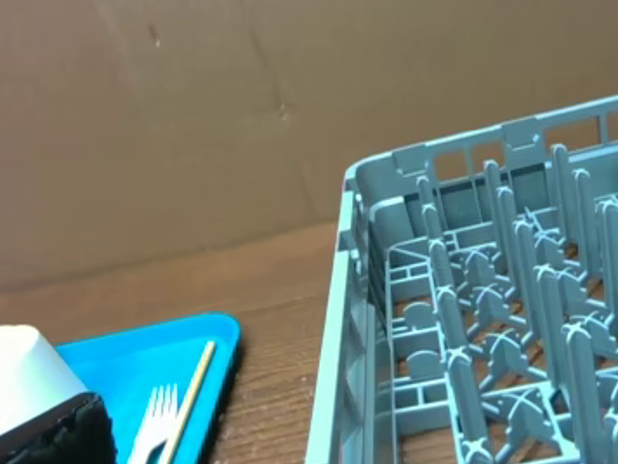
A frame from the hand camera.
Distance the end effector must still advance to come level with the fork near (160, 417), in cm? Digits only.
23.5
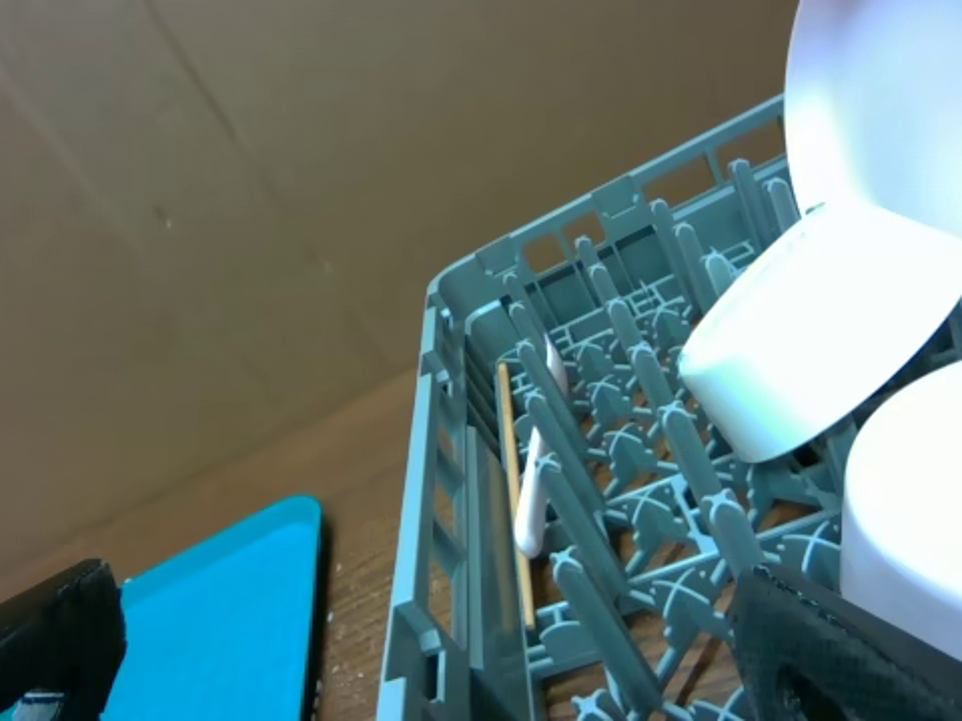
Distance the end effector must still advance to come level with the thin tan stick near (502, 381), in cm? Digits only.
34.5
